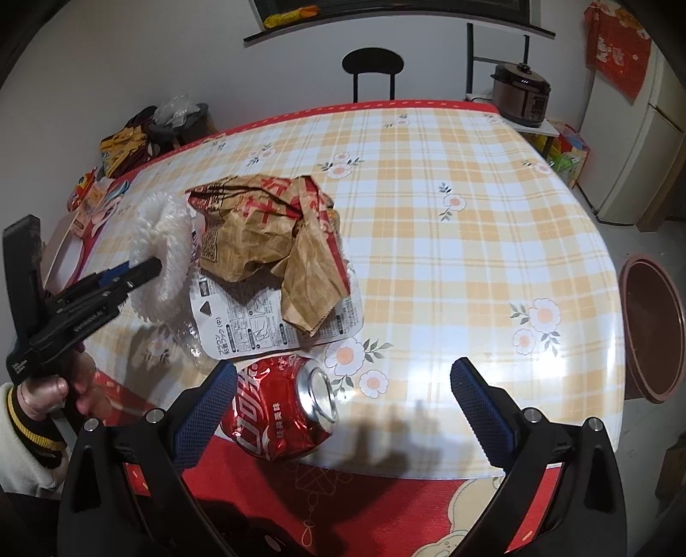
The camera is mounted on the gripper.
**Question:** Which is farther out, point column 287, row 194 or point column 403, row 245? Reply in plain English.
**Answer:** Farther: point column 403, row 245

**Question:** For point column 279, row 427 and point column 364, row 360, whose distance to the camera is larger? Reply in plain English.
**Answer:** The more distant is point column 364, row 360.

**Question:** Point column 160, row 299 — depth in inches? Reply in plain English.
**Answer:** That's 7.8 inches.

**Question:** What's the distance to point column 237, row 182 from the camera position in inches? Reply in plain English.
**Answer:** It's about 7.9 inches away.

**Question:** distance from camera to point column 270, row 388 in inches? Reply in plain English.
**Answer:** Around 8.7 inches.

